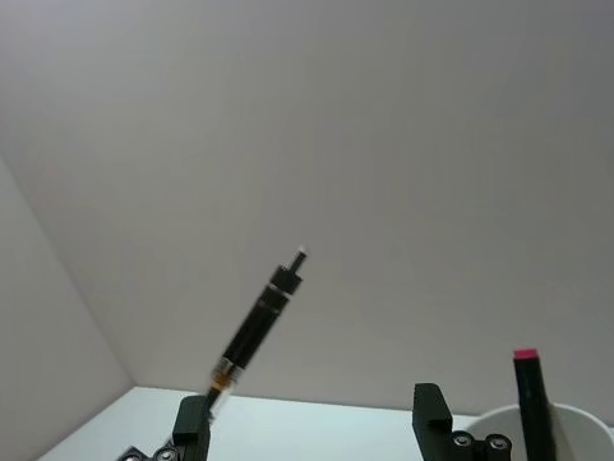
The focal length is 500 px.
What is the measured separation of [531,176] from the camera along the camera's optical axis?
35.0 cm

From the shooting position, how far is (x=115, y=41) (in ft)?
1.784

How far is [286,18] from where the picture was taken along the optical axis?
0.407m

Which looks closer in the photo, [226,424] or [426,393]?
[426,393]

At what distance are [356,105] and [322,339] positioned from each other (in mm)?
262

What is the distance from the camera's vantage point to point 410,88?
1.227 ft

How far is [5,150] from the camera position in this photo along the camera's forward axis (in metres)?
0.808

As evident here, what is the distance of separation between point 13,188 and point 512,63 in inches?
32.30

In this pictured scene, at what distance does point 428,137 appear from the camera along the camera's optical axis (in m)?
0.382

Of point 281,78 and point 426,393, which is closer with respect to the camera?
point 426,393

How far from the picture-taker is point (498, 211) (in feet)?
1.229

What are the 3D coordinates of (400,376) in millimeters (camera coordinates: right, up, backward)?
(95, -148, -504)

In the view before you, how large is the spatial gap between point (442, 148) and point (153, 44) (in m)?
0.312

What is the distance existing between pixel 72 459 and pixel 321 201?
1.983 ft

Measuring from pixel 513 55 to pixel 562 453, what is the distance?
0.240m

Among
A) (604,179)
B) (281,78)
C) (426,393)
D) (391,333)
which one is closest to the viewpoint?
(426,393)

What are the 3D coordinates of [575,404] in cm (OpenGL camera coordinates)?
(21.9, -14.2, -40.4)

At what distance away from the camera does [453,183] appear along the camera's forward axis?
1.264 feet

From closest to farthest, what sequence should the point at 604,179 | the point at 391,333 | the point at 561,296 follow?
the point at 604,179 < the point at 561,296 < the point at 391,333

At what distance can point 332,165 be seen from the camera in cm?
44.3

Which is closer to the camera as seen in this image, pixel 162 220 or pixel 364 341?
pixel 364 341

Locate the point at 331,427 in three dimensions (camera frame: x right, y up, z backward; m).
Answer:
(0.027, -0.217, -0.543)

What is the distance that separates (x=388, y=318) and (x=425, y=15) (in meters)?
0.265
